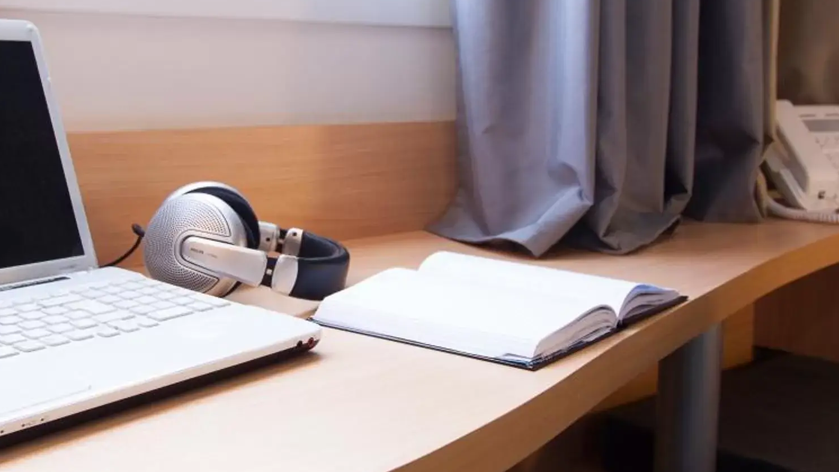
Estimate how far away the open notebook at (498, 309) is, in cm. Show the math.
Edges: (313, 318), (683, 297)
Actual size ≈ 28.7 cm
Size in pixels = √((683 - 313)² + (318 - 297)²) = 371 px
Focal length ≈ 960 px
Depth = focal length · actual size / size in pixels = 960 · 28.7 / 371 = 74.3 cm
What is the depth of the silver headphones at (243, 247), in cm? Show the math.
Edges: (145, 225), (346, 279)
Actual size ≈ 17.7 cm
Size in pixels = √((346 - 145)² + (279 - 225)²) = 208 px
Depth = focal length · actual size / size in pixels = 960 · 17.7 / 208 = 81.7 cm
